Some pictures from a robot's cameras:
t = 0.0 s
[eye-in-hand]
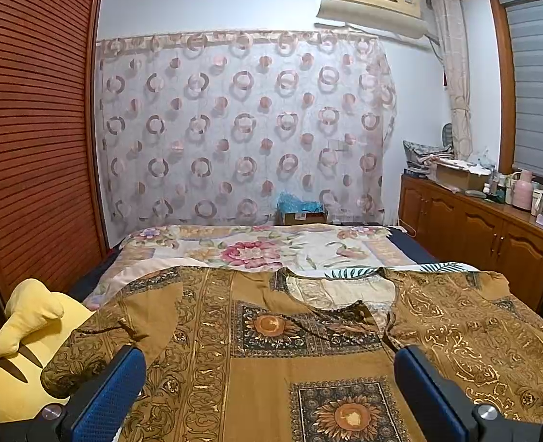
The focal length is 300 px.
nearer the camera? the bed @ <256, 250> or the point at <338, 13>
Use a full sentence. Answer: Of the bed @ <256, 250> and the point at <338, 13>, the lower depth value goes to the bed @ <256, 250>.
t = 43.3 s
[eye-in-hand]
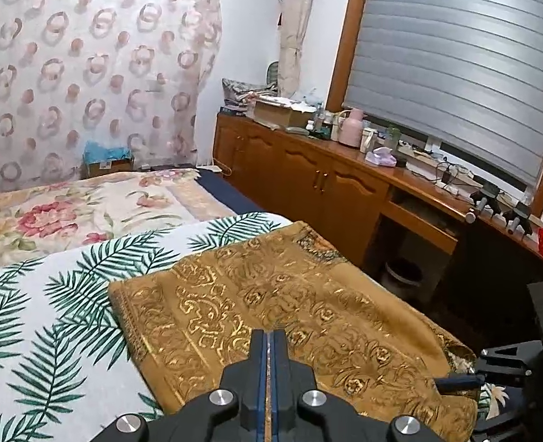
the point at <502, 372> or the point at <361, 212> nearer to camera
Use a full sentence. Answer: In the depth comparison of the point at <502, 372> and the point at <361, 212>, the closer one is the point at <502, 372>.
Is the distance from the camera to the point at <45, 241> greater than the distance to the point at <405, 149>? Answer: Nope.
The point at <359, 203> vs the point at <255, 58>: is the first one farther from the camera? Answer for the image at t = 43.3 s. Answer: Nope.
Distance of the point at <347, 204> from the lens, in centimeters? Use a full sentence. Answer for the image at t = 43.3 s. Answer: The range from the camera to the point at <347, 204> is 148.5 centimeters.
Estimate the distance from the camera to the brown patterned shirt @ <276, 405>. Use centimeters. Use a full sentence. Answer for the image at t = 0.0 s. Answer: The estimated depth of the brown patterned shirt @ <276, 405> from the camera is 23.1 centimeters.
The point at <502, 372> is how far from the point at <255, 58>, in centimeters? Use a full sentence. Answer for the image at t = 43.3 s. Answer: The estimated distance from the point at <502, 372> to the point at <255, 58> is 251.9 centimeters.
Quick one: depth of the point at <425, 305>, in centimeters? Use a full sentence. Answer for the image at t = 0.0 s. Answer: The range from the camera to the point at <425, 305> is 37.8 centimeters.
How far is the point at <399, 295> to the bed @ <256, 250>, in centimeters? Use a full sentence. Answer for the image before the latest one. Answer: Between the point at <399, 295> and the bed @ <256, 250>, the distance is 92.1 centimeters.
